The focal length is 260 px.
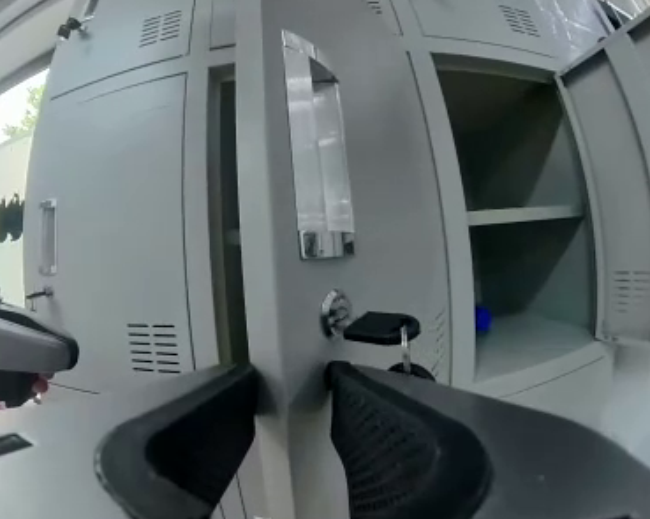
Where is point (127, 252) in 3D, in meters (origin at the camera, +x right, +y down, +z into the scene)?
(-0.234, -0.004, 0.268)

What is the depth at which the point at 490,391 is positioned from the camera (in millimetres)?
298

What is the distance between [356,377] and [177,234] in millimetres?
261

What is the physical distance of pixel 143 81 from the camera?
0.26m

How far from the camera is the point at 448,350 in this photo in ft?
0.95

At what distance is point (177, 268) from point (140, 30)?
0.38 m

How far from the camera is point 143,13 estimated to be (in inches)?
10.25

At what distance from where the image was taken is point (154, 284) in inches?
10.65

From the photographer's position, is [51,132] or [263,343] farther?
[51,132]

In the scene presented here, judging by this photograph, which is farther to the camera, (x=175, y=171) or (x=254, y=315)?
(x=175, y=171)

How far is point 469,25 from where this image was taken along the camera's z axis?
29.7 cm

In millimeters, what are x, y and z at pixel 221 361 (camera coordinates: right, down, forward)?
(-114, 117, 278)

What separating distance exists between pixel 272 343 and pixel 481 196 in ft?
2.48

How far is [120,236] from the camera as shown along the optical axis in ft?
0.88

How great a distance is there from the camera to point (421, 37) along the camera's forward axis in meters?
0.29

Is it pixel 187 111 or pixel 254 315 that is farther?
pixel 187 111

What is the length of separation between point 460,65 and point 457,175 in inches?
7.10

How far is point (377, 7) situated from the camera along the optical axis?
11.27 inches

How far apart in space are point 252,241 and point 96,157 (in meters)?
0.34

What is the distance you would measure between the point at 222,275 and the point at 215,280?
1.6 cm

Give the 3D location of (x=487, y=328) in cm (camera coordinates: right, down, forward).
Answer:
(28.0, 12.1, 43.1)
